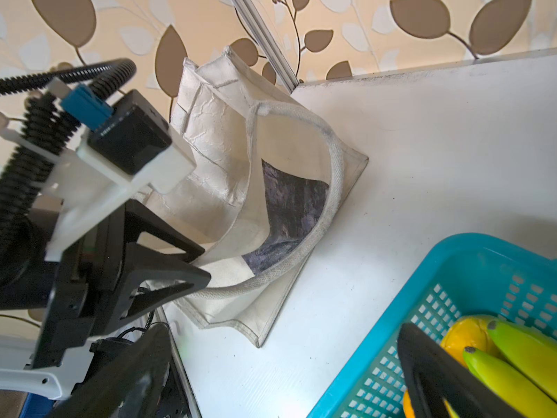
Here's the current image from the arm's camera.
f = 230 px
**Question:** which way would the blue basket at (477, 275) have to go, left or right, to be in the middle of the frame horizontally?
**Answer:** Left.

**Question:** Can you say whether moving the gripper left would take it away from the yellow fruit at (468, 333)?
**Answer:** Yes.

